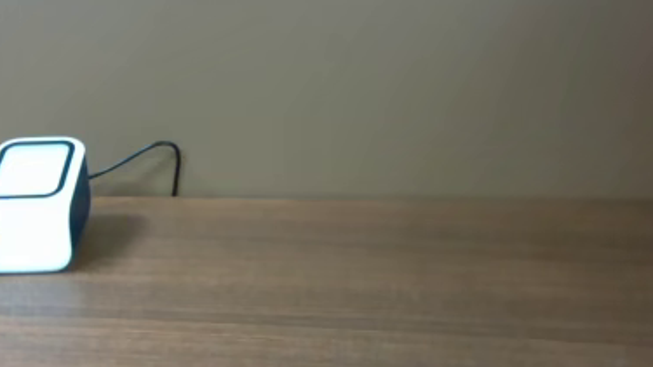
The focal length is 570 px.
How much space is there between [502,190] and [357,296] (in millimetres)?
271

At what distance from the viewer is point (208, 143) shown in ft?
2.02

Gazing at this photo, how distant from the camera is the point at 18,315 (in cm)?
41.3

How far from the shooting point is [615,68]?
0.61 meters

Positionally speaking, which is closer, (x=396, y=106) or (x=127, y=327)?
(x=127, y=327)

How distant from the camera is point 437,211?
61.6 cm

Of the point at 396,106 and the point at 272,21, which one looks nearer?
the point at 272,21

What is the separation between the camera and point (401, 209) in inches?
24.30

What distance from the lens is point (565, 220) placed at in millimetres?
603

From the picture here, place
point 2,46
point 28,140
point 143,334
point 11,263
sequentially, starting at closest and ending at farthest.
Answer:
point 143,334 → point 11,263 → point 28,140 → point 2,46

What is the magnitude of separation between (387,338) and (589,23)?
1.251 ft

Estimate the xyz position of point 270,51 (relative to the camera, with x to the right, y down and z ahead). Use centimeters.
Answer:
(-5.8, -13.5, 57.9)

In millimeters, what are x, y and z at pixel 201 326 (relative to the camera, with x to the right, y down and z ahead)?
(-95, 108, 414)

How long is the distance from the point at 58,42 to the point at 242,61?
19.3cm

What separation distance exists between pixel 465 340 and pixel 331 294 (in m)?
0.11

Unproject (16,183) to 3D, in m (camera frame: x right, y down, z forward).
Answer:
(-0.277, 0.000, 0.476)

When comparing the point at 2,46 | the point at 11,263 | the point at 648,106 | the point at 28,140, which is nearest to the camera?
the point at 11,263

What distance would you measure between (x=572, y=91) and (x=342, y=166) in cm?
24.6

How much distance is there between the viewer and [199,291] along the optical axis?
1.496ft

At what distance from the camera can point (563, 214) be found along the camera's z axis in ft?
2.02

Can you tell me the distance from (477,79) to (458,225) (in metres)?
0.15

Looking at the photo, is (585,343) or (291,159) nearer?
(585,343)

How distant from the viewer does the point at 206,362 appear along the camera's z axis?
37.7 centimetres
